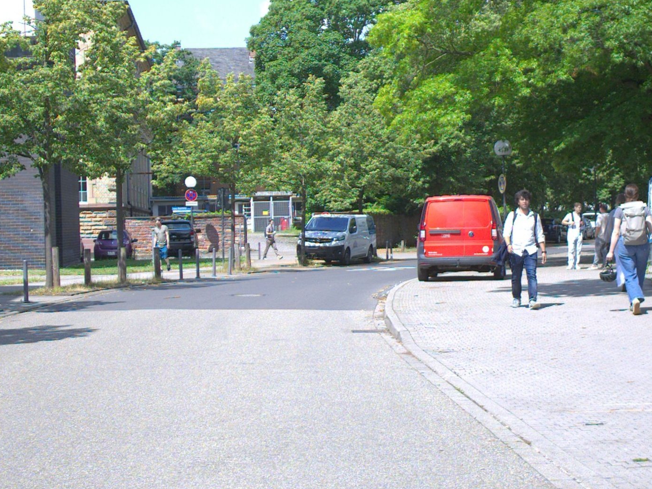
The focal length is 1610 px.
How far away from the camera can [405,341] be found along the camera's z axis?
64.4ft

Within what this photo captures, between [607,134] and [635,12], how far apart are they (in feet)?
26.4

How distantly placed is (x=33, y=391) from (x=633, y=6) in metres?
26.2

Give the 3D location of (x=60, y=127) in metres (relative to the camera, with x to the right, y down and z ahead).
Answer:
(-5.76, -2.51, 34.88)

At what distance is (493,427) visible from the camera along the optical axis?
11.7 metres

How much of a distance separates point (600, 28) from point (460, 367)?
23606mm

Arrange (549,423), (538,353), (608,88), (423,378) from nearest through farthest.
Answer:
(549,423)
(423,378)
(538,353)
(608,88)

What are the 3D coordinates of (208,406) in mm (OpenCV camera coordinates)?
(-941, 1294, 12955)

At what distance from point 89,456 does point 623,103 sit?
37.1 meters

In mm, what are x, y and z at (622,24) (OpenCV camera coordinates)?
(7343, -5424, 40139)

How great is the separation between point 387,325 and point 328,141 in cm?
3540

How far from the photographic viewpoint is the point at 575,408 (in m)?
12.7

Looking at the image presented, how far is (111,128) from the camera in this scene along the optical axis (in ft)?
112

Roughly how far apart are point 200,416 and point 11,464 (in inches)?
103

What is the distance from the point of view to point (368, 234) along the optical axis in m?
61.1

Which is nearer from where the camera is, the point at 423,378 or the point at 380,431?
the point at 380,431

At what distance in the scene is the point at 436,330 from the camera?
66.3 ft

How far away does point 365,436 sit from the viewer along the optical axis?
11315 millimetres

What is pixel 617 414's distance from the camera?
40.0 feet

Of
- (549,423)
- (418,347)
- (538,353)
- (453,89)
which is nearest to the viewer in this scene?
(549,423)

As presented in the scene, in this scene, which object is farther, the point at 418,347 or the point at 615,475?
the point at 418,347

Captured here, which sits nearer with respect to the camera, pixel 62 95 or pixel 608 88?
pixel 62 95

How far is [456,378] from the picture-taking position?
1524 centimetres
